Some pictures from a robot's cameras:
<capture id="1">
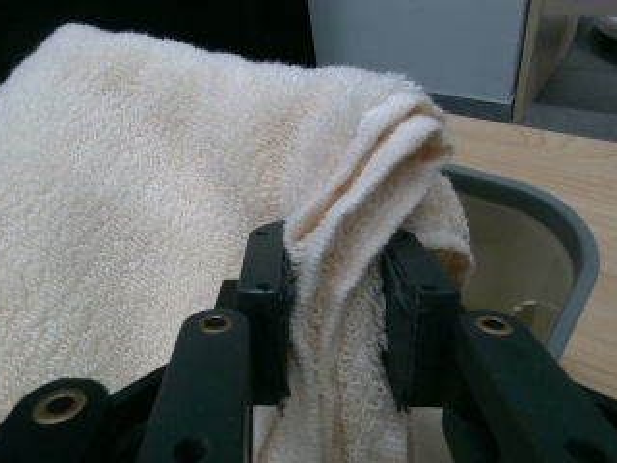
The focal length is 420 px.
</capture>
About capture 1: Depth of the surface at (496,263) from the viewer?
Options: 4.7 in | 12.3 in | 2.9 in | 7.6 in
7.6 in

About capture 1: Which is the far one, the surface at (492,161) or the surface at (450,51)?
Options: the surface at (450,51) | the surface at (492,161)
the surface at (450,51)

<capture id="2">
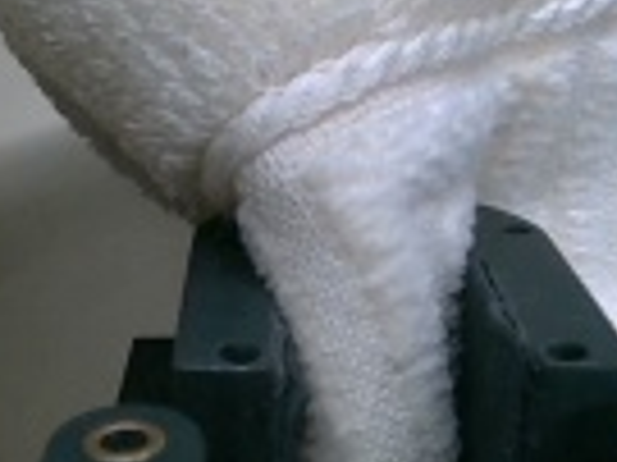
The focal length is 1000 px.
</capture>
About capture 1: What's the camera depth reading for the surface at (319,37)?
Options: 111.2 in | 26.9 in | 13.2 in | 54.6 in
54.6 in

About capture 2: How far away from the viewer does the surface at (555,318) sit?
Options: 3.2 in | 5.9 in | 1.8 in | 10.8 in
3.2 in

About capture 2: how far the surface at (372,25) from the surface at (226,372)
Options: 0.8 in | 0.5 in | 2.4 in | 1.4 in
1.4 in

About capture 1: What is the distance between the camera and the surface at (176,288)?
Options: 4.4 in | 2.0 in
4.4 in

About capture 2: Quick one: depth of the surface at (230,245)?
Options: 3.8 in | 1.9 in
3.8 in

